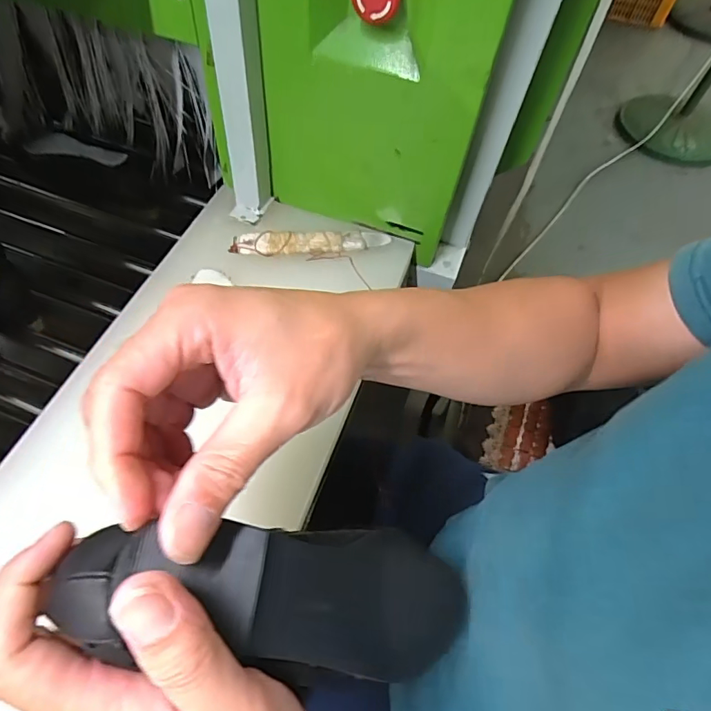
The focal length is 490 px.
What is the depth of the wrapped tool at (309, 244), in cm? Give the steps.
Opposite edges: (231, 243), (388, 243)
Real size across the line of sight ≈ 16.7 cm
Size in the image = 388 − 231 = 157 px
Distance from the camera = focal length × real size / size in the image = 490 × 16.7 / 157 = 52.1 cm
